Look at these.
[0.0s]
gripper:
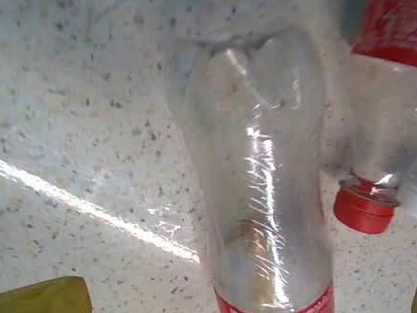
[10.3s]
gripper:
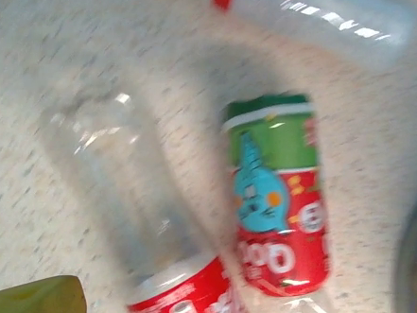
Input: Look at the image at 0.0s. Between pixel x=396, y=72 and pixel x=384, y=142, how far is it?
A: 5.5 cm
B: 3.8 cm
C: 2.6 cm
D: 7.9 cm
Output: B
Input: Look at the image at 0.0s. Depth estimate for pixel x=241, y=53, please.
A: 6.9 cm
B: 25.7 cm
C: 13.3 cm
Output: C
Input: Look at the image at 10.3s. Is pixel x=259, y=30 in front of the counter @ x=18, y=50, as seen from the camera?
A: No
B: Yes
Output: A
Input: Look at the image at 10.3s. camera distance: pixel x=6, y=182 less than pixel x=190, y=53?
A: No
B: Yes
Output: B
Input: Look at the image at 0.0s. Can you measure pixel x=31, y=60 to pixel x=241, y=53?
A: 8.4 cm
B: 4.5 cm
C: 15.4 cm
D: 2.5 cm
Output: A
